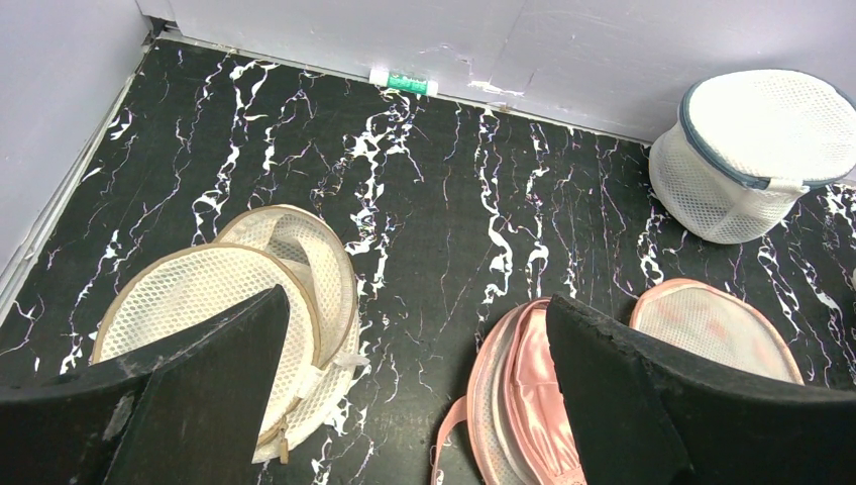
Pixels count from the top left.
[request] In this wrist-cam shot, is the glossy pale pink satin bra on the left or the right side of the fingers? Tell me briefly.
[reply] Right.
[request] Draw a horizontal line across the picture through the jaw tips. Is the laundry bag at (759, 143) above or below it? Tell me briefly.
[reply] The laundry bag at (759, 143) appears above the jaw tips in the picture.
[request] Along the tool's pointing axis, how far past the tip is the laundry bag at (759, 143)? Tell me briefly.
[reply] Around 10.1 inches forward.
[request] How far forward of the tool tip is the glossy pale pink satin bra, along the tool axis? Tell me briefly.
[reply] Something like 1.4 inches.
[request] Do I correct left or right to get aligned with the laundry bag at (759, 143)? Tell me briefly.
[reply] Easy: right.
